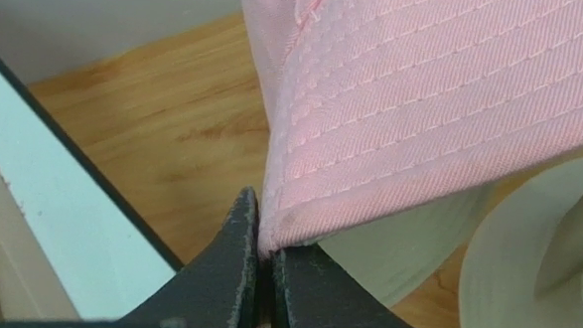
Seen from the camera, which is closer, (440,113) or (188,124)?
(440,113)

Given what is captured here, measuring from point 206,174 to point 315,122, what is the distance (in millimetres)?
475

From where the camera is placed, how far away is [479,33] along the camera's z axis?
0.11m

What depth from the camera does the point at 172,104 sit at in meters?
0.63

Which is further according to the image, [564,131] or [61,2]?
[61,2]

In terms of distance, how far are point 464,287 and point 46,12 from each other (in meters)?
0.45

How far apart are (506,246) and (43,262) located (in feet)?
0.95

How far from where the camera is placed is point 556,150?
0.10 m

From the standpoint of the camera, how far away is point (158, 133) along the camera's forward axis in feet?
2.02

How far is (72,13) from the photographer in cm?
61.1

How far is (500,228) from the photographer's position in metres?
0.40

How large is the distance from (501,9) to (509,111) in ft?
0.07

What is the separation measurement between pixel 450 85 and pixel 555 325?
0.21 m

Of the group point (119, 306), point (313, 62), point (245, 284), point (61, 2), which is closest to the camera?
point (245, 284)

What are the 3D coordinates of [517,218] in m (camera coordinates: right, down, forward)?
(0.135, 0.032, 0.392)

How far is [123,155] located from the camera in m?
0.61

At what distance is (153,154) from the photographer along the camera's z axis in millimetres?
607

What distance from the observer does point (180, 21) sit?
659mm

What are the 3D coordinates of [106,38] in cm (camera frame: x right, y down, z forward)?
(-19.0, -12.9, 64.9)

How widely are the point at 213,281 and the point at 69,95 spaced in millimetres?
612

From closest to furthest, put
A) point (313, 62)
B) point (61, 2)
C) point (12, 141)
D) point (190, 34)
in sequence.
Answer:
point (313, 62), point (12, 141), point (61, 2), point (190, 34)

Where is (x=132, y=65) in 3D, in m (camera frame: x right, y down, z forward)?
(-0.166, -0.103, 0.663)
